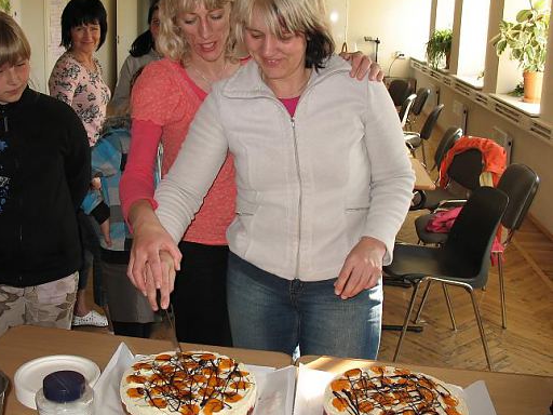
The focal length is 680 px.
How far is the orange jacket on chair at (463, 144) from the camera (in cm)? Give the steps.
Edge pixels: (441, 161), (507, 161)
True size ≈ 37.1 cm
Size in the image = 507 − 441 = 66 px
Depth = focal length × true size / size in the image = 680 × 37.1 / 66 = 382.2 cm
